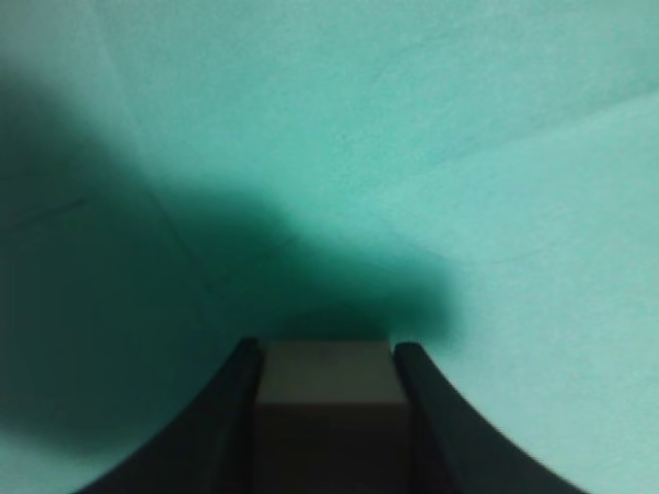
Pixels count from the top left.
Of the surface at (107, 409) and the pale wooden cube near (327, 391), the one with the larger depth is the surface at (107, 409).
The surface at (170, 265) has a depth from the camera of 5.1 in.
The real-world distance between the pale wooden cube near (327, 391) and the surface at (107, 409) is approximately 2.7 in.
